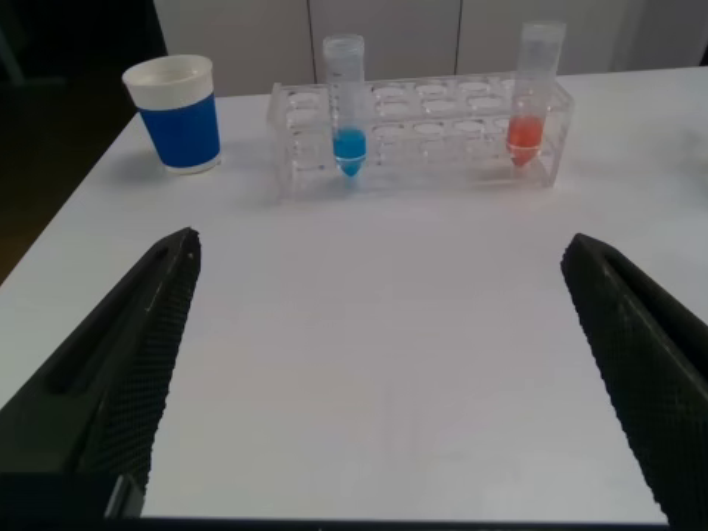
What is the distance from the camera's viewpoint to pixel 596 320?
0.105 meters

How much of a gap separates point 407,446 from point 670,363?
7.07 inches

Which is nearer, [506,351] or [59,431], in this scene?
[59,431]

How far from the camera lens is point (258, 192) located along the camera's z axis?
0.428m

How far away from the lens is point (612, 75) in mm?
577

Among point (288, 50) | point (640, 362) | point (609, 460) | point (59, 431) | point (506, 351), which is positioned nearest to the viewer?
point (59, 431)

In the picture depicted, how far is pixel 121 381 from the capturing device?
7.6 cm

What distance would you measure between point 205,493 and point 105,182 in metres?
0.342

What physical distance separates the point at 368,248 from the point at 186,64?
25.4 cm

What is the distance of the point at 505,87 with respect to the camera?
1.349 ft

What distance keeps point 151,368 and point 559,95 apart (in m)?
0.385

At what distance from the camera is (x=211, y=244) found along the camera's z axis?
374 millimetres

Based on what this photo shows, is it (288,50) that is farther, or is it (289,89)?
(288,50)

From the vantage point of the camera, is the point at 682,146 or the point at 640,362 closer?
the point at 640,362

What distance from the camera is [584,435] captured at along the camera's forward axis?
243mm

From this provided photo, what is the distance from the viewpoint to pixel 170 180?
1.479ft

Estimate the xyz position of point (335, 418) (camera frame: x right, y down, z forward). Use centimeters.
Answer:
(-1.0, 8.2, 25.5)

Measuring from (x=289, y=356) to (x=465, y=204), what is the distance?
0.202 metres

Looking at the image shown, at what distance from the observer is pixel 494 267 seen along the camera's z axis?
0.340 metres

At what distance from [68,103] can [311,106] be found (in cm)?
283.0

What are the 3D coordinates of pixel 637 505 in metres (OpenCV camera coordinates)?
(0.128, 0.108, 0.218)

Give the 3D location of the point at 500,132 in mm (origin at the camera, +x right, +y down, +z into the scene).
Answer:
(121, -110, 397)

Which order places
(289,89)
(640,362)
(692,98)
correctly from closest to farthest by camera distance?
1. (640,362)
2. (289,89)
3. (692,98)
